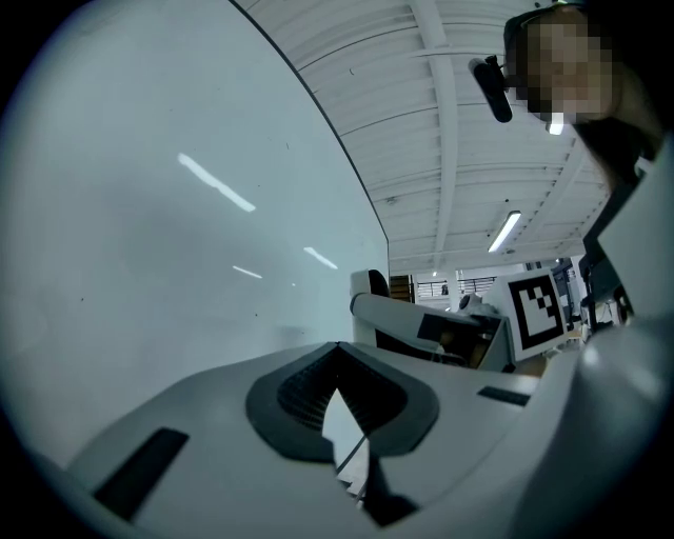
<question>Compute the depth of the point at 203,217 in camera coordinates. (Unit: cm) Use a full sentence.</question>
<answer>The range from the camera to the point at 203,217 is 12.1 cm.</answer>
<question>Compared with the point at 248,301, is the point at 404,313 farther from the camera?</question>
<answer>Nope</answer>
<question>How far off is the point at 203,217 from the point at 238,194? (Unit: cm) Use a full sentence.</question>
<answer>The point at 238,194 and the point at 203,217 sit about 5.1 cm from each other.</answer>
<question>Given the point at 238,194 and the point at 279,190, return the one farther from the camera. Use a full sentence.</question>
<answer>In terms of distance to the camera, between the point at 238,194 and the point at 279,190 the larger belongs to the point at 279,190.</answer>
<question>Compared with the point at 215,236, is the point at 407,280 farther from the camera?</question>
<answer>Yep</answer>
